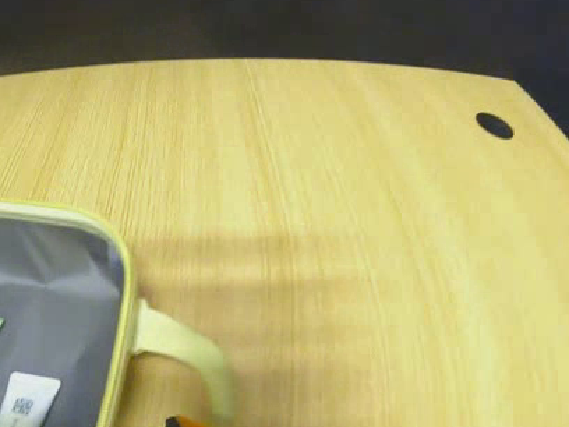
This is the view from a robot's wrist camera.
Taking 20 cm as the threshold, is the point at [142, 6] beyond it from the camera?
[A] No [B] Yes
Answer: [B]
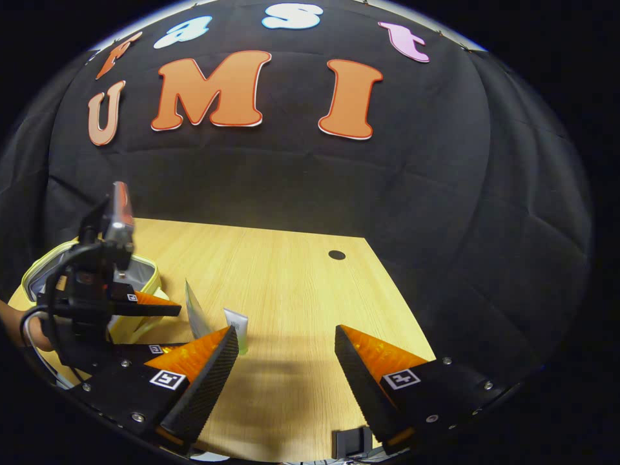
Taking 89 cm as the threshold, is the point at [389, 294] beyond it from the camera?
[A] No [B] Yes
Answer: [A]
